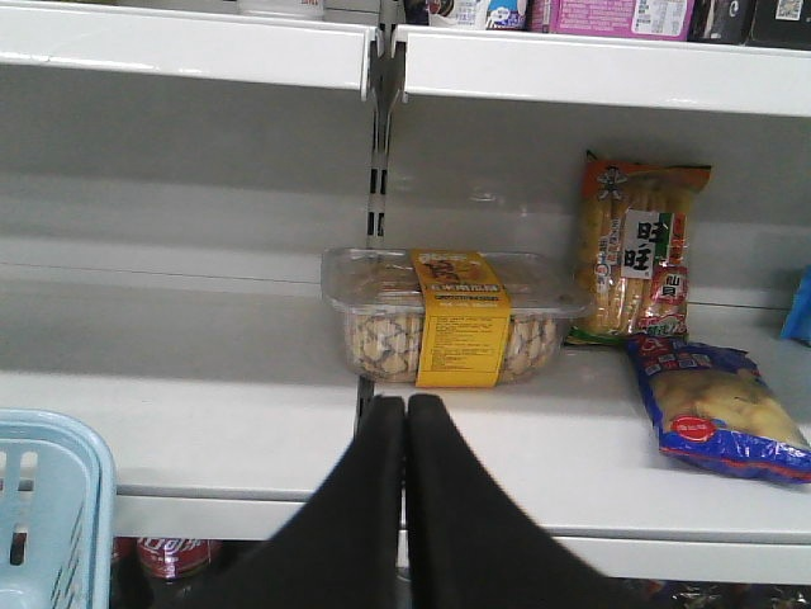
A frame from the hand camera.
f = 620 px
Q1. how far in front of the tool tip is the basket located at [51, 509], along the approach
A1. 20.5 centimetres.

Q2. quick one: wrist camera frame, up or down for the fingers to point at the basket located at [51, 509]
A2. Down.

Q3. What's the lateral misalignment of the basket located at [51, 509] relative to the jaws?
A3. 21.2 centimetres to the left.

